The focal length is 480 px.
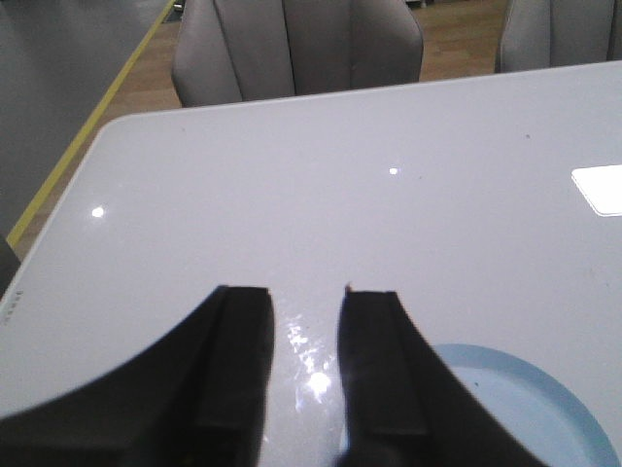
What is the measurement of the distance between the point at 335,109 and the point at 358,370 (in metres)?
0.690

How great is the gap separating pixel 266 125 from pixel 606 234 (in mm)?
469

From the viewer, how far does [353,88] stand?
1.023m

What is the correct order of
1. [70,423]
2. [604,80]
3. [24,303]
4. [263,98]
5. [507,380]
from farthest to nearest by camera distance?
[263,98]
[604,80]
[24,303]
[507,380]
[70,423]

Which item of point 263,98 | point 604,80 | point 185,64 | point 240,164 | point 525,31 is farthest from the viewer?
point 263,98

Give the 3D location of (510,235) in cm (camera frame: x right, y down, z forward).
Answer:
(21.0, 2.5, 50.7)

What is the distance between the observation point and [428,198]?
564 millimetres

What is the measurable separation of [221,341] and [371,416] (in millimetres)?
35

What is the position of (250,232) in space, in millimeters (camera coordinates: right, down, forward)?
(-72, 23, 553)

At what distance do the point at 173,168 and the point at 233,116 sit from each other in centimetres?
15.1

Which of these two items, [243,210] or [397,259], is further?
[243,210]

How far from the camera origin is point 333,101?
0.768 m

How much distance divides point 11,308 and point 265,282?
0.883 feet

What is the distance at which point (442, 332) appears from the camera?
42.8 centimetres

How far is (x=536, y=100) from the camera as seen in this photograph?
27.63 inches

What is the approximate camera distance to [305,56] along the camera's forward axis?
1024 mm

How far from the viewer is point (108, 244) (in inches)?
22.17

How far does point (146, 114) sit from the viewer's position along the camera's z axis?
0.804 metres

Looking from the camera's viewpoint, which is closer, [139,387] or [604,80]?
[139,387]

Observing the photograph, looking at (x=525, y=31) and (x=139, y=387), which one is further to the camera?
(x=525, y=31)

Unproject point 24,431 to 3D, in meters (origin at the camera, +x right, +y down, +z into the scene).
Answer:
(-0.036, 0.028, 0.060)

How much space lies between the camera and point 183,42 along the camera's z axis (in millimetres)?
913

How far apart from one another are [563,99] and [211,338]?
73.9cm
